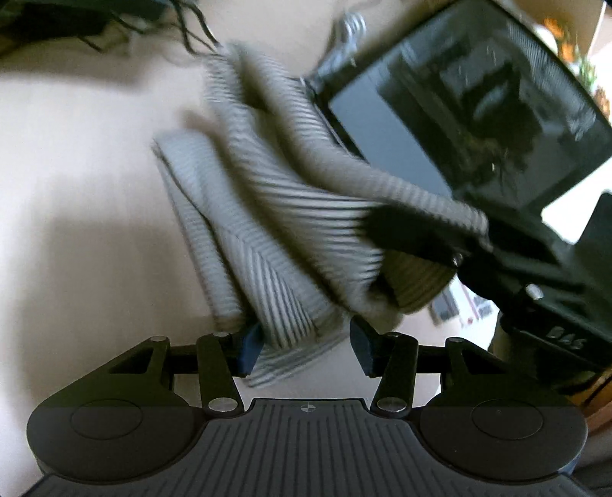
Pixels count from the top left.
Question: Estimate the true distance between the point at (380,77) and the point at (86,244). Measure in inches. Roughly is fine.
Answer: around 19 in

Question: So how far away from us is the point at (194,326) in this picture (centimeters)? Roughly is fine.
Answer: around 14 cm

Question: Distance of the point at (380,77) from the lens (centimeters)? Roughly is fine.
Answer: around 40 cm

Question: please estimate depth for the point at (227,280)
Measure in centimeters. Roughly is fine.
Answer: around 15 cm

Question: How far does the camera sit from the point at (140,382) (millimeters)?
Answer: around 63 mm

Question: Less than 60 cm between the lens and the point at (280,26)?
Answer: yes

